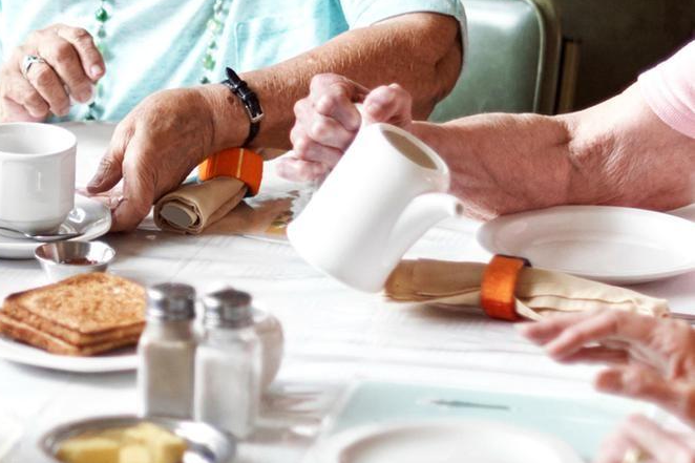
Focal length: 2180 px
1. hey which is further back, the spot at pixel (270, 216) or the spot at pixel (433, 359)
spot at pixel (270, 216)
2. What's the camera's distance to the beige napkin seen at (527, 289)? Measure in cm.
181
3. How far away does the spot at pixel (554, 254) sit from the point where this was shot? Measure in cm.
199
4. Could you estimate how far the spot at pixel (482, 397) is from the camera? Measure in cm.
163
5. Between the beige napkin seen at (527, 289) and the spot at pixel (554, 254), how far is it? Measure in cm.
19
6. How far off is the spot at pixel (270, 216) from the spot at pixel (482, 397)? Measure in cm.
52
